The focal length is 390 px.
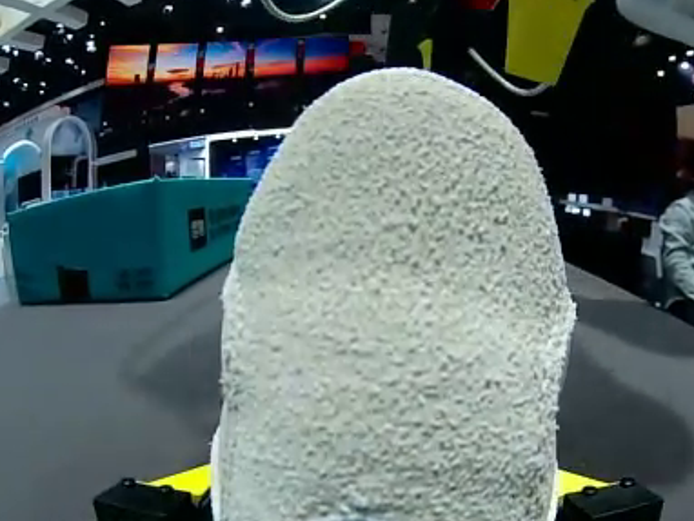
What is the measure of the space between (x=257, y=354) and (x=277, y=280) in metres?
0.01

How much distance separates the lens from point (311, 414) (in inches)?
2.27

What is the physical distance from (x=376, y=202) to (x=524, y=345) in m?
0.04

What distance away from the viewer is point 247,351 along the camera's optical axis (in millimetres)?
63

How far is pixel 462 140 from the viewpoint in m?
0.07

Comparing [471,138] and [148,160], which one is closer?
[471,138]

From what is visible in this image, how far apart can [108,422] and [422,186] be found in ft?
0.71

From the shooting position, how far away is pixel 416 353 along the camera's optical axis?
5.8cm

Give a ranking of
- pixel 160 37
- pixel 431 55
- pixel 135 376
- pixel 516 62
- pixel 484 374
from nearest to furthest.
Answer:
1. pixel 484 374
2. pixel 516 62
3. pixel 431 55
4. pixel 135 376
5. pixel 160 37

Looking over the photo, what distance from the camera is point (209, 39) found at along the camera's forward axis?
4.50 m

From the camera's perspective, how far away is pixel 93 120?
444.4cm

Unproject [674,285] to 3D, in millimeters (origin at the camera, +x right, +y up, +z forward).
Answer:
(1347, -41, 1169)

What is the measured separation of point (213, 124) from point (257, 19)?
164.1cm

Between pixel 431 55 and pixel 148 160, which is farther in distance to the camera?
pixel 148 160

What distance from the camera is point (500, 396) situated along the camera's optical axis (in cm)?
5.5

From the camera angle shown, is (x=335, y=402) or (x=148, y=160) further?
(x=148, y=160)

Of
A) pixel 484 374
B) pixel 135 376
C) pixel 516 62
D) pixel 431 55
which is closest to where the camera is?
pixel 484 374

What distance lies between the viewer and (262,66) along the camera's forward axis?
15.456 feet

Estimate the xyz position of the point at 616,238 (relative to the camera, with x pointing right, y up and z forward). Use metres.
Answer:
(1.874, 0.232, 2.233)

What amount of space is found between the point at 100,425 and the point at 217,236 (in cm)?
42.7

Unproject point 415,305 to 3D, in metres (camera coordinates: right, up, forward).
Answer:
(0.011, -0.007, 0.060)

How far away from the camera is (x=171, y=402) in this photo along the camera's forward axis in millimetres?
205

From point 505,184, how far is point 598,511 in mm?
68
